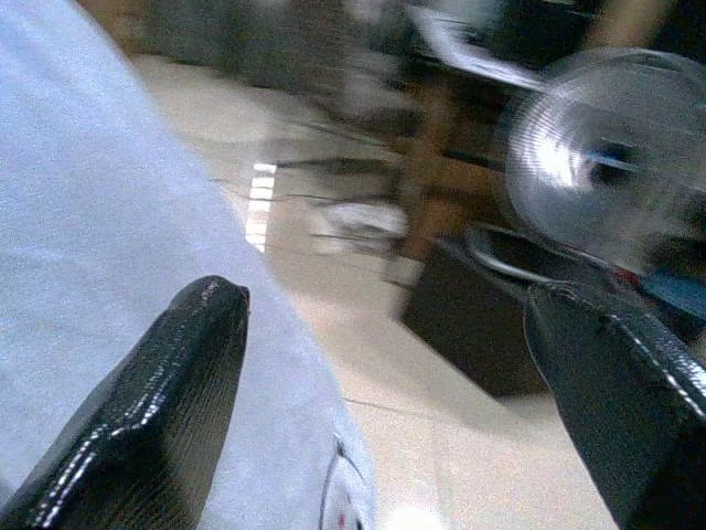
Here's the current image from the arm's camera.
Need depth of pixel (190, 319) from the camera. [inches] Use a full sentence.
Measured from the camera, pixel (190, 319) is 3.0 in away.
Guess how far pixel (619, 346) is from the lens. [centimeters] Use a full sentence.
Pixel (619, 346) sits 7.1 cm from the camera.
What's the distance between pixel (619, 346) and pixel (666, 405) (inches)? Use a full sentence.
A straight line from pixel (619, 346) to pixel (666, 405) would be 0.5 in long.
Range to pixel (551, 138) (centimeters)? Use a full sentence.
Seen from the camera, pixel (551, 138) lies at a depth of 91.8 cm.
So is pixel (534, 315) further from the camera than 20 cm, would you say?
no
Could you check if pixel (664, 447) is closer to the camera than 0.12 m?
yes
